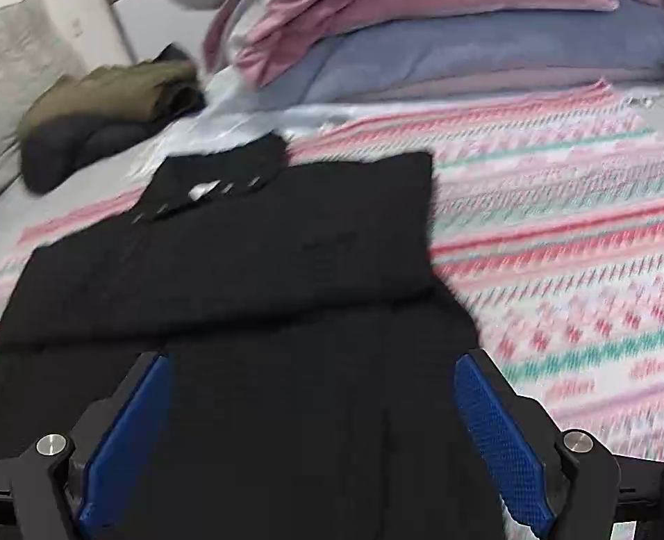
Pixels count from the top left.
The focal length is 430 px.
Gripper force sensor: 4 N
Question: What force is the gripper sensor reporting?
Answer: The gripper force sensor reports 4 N.

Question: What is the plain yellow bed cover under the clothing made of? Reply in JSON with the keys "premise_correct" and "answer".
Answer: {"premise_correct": false, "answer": "The bed cover isn't plain yellow; it is white with red, pink and green patterned stripes, and its material can't be told for certain."}

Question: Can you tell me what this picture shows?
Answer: A gripper is positioned over a dark garment laid out on a bed with a patterned, striped cover, with pillows or folded bedding at the back.

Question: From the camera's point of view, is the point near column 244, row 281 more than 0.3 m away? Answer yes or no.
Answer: yes

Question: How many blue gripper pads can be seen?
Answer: Two blue pads

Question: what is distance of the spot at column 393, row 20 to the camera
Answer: 0.610 m, roughly.

